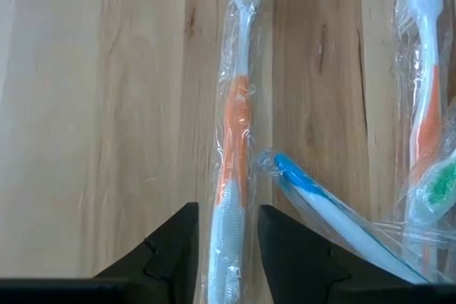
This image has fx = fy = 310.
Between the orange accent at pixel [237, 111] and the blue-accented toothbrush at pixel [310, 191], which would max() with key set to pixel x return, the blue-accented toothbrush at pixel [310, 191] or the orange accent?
The blue-accented toothbrush
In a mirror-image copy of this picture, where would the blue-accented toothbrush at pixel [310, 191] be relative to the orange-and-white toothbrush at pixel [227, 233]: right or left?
Left
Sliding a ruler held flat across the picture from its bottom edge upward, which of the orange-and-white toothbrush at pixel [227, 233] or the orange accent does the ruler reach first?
The orange-and-white toothbrush
